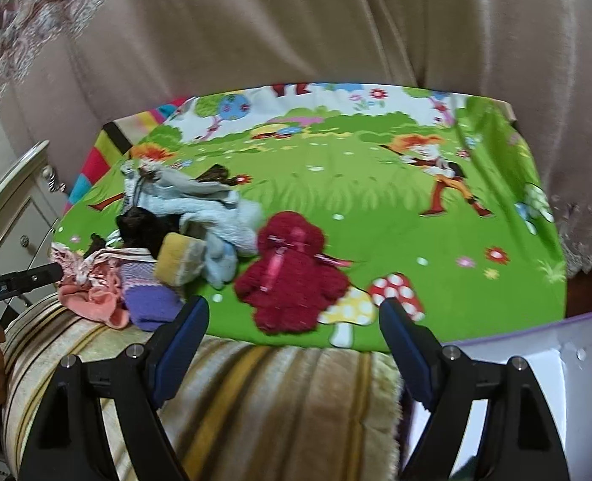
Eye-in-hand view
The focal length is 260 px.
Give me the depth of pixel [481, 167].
The camera is 35.4cm from pixel [481, 167].

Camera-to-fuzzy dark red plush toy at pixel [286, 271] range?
23.8cm, roughly.

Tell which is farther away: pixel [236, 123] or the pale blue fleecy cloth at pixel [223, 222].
Pixel [236, 123] is more distant.

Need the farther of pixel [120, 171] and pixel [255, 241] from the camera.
Pixel [120, 171] is deeper.

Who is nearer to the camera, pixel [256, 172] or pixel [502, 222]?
That's pixel [502, 222].

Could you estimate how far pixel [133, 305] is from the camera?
Estimated at 20.3cm.

